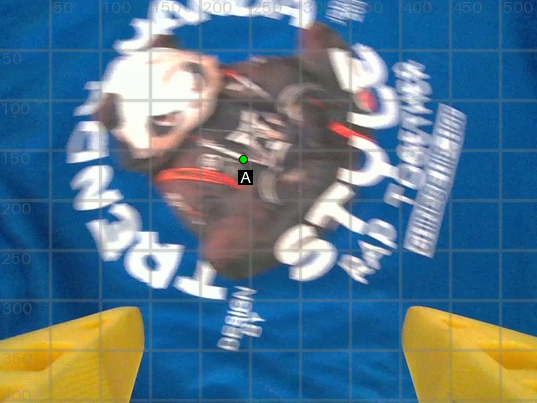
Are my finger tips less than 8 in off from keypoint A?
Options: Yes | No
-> Yes
